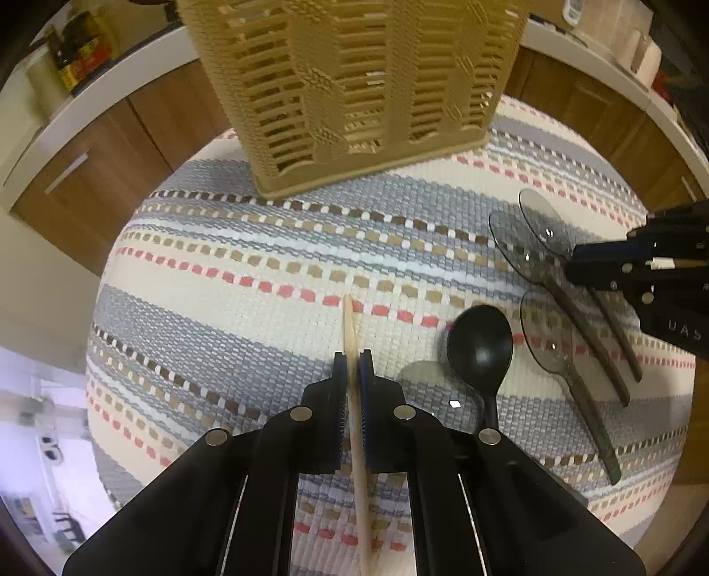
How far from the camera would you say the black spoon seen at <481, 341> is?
11.4 centimeters
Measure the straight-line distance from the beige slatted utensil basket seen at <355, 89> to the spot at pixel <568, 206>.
17.9 centimeters
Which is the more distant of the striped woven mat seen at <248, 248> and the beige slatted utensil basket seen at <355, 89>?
the striped woven mat
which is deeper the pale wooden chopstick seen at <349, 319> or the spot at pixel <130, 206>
the spot at pixel <130, 206>
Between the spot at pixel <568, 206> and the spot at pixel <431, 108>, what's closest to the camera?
the spot at pixel <431, 108>
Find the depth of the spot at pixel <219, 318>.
14.2 centimeters
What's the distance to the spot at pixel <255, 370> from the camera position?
13.2 centimeters
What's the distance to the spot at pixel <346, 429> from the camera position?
12.1 centimeters
